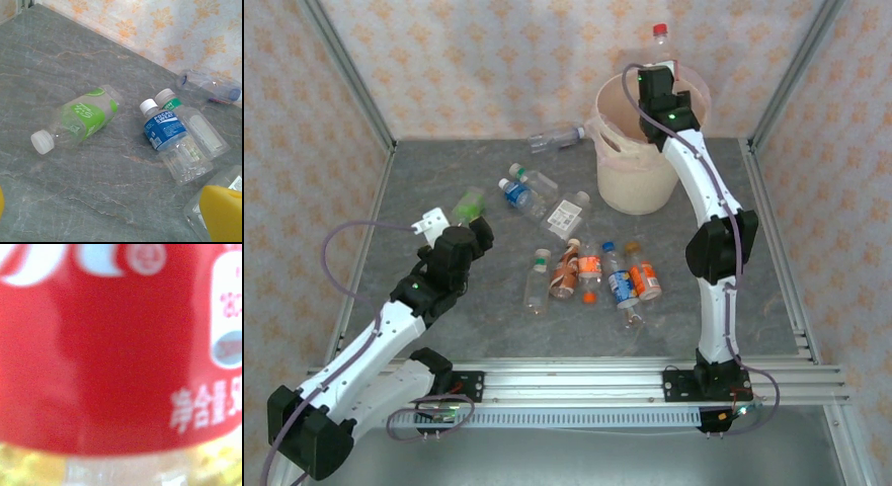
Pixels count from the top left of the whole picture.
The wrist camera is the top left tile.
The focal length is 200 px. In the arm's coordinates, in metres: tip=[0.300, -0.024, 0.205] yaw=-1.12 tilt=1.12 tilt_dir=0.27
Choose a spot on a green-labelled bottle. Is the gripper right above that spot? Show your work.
Green-labelled bottle: pixel (83, 117)
Spot straight below the gripper: (49, 239)
Gap right in the image ≈ 0.021 m
Gap up in the image ≈ 0.151 m
Image right, in the arm's axes = (cos(yaw), sin(yaw)) = (cos(-1.12), sin(-1.12)) = (0.436, -0.900)
Image up, in the arm's axes = (-sin(yaw), cos(yaw)) = (0.900, 0.436)
Move = gap right × image right + gap up × image up = 0.021 × (0.436, -0.900) + 0.151 × (0.900, 0.436) = (0.145, 0.047) m
New position = tip + move = (0.300, -0.024) + (0.145, 0.047) = (0.445, 0.023) m
Length of the move = √(0.145² + 0.047²) = 0.152 m
Lined up (within 0.02 m)? 0.152 ≥ 0.02, so no
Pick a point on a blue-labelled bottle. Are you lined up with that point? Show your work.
Blue-labelled bottle: pixel (166, 132)
Spot straight below the gripper: (49, 239)
Gap right in the image ≈ 0.160 m
Gap up in the image ≈ 0.152 m
Image right, in the arm's axes = (cos(yaw), sin(yaw)) = (cos(-1.12), sin(-1.12)) = (0.436, -0.900)
Image up, in the arm's axes = (-sin(yaw), cos(yaw)) = (0.900, 0.436)
Move = gap right × image right + gap up × image up = 0.160 × (0.436, -0.900) + 0.152 × (0.900, 0.436) = (0.207, -0.078) m
New position = tip + move = (0.300, -0.024) + (0.207, -0.078) = (0.507, -0.102) m
Length of the move = √(0.207² + (-0.078)²) = 0.221 m
Lined up (within 0.02 m)? 0.221 ≥ 0.02, so no
